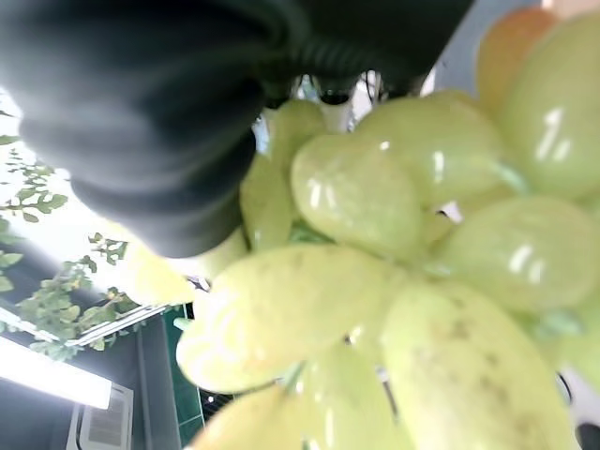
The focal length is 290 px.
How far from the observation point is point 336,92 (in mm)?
85

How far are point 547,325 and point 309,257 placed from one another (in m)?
0.048

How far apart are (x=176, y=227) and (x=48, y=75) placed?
0.031 meters

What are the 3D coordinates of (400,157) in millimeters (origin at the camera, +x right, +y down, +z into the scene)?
(24, -17, 63)

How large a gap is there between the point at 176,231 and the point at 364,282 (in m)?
0.041

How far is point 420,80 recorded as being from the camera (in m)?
0.072

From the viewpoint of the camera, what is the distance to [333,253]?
0.062 meters

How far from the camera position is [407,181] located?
0.063m

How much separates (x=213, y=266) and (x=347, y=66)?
56mm

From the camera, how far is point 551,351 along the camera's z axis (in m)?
0.060

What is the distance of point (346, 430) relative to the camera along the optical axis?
65mm

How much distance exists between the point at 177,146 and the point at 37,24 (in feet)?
0.074

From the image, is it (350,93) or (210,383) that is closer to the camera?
(210,383)

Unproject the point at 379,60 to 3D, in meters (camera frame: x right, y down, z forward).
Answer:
(0.020, -0.039, 0.065)

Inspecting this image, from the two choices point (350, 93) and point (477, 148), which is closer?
point (477, 148)

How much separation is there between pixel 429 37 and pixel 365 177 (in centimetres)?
3.1

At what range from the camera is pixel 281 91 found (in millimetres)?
78

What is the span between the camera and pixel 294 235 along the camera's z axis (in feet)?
0.239

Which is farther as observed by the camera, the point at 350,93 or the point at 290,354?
the point at 350,93

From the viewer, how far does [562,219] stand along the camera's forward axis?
2.13 inches

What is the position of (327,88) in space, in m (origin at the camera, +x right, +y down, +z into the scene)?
(0.011, -0.041, 0.081)
